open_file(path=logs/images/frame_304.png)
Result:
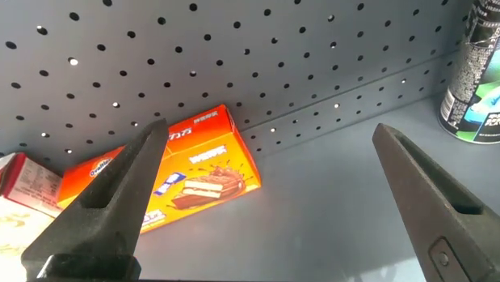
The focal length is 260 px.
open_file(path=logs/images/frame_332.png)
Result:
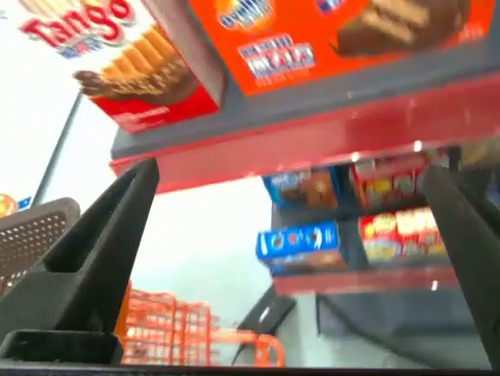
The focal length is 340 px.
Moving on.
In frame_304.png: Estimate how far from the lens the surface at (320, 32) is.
roughly 22.8 centimeters
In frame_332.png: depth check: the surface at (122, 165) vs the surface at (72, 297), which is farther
the surface at (122, 165)
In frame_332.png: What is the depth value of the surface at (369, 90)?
roughly 23.9 centimeters
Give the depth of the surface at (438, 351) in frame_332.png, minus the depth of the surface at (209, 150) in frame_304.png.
57.6 centimeters
